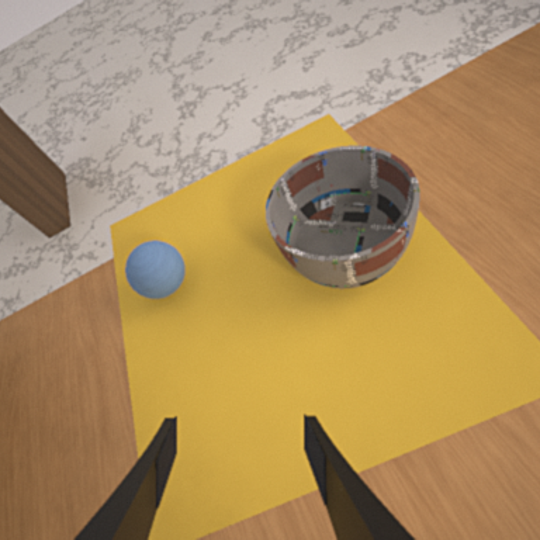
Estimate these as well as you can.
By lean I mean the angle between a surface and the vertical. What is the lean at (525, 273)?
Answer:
90°
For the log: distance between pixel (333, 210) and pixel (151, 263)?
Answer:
214 millimeters
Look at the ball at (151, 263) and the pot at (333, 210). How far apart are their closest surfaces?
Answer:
110 millimeters
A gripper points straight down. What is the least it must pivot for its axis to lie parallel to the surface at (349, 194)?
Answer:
19°
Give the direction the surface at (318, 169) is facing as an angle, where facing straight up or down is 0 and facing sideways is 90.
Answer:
88°
